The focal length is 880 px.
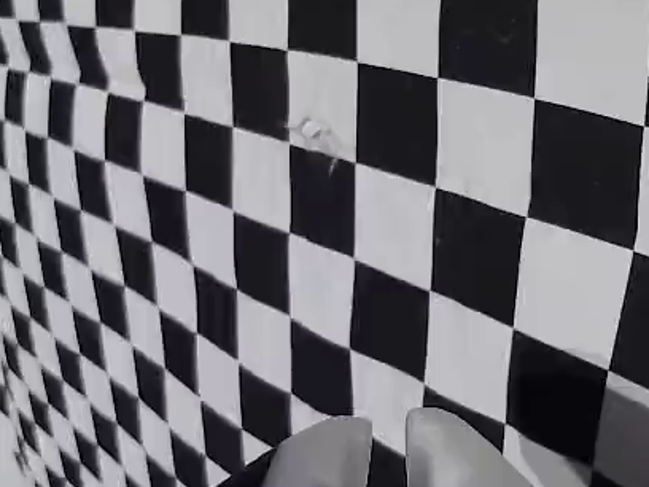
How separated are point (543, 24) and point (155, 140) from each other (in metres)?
0.12

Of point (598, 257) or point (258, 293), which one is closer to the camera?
point (598, 257)

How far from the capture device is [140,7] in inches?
8.29

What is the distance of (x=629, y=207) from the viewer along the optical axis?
125 millimetres

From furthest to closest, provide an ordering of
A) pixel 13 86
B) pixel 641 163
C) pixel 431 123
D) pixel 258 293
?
pixel 13 86
pixel 258 293
pixel 431 123
pixel 641 163

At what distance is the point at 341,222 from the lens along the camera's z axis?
0.18m

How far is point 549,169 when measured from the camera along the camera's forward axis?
0.13 metres

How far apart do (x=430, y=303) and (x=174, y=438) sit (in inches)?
4.99

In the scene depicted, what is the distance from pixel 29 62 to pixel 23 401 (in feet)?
0.54

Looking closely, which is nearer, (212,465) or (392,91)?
(392,91)

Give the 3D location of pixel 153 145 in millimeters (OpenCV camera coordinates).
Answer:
(-44, -26, 223)

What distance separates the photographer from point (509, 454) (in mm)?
155

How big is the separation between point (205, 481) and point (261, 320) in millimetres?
72

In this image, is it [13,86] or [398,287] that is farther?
[13,86]

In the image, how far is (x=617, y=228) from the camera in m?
0.13

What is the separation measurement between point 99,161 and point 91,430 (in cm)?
12.0

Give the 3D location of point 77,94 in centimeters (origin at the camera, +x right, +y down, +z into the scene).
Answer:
(-7.4, -4.5, 25.1)

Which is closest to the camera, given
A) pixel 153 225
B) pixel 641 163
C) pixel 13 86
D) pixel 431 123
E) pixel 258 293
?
pixel 641 163

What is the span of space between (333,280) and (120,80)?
91 mm

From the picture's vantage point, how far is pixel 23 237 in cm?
31.0

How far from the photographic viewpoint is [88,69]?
0.24m

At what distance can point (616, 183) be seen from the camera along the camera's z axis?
4.94 inches

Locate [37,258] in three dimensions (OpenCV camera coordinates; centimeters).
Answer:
(-10.5, 0.5, 30.5)
